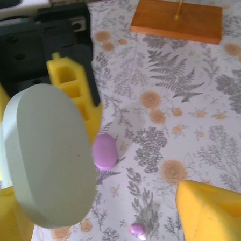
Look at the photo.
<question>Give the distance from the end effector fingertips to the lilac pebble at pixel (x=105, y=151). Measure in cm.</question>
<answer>25.5 cm.</answer>
